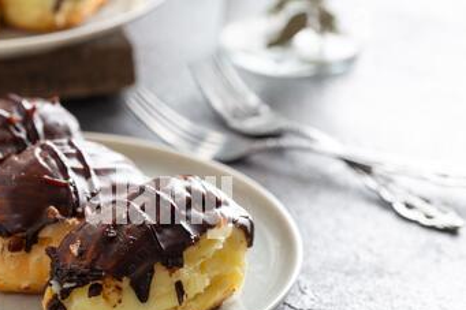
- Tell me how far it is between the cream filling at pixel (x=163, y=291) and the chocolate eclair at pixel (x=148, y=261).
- 0.6 inches
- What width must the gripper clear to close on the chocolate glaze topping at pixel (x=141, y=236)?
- 1.7 inches
